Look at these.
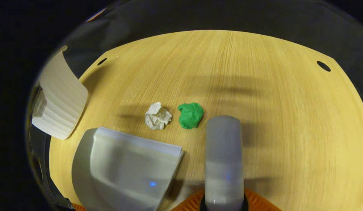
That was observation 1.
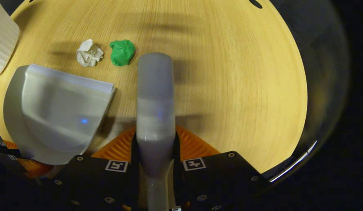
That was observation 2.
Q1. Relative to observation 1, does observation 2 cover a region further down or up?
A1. down

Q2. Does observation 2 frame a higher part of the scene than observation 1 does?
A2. no

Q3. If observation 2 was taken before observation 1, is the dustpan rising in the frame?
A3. no

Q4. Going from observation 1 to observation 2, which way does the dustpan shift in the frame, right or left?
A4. left

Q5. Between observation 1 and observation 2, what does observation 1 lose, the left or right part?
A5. right

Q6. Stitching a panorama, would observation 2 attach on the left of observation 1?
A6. no

